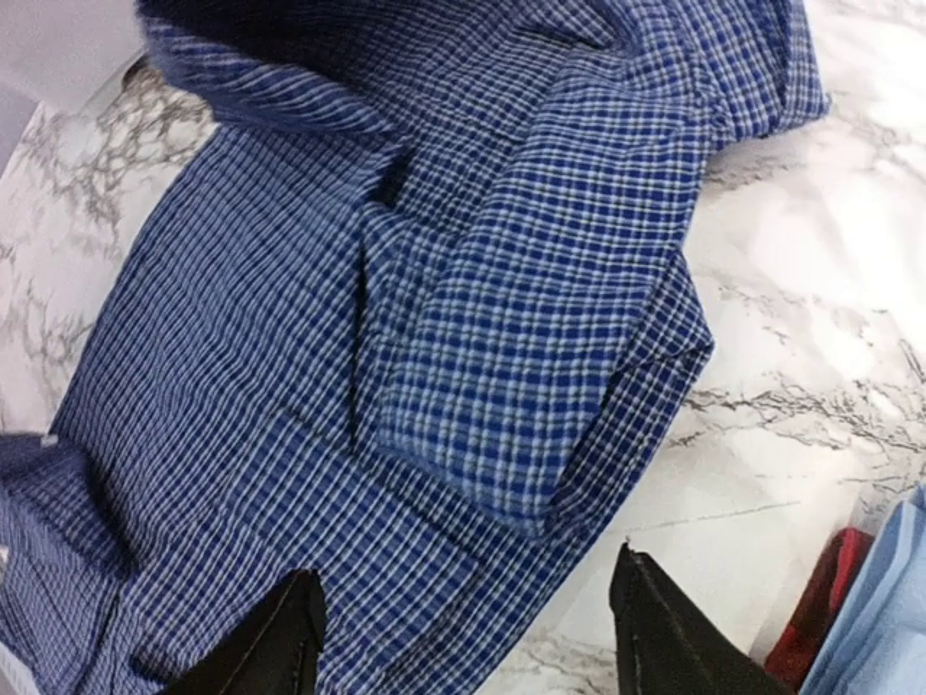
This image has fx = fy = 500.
left-right and up-down from the tool axis to the red cloth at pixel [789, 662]: 109 mm right; 56 mm down
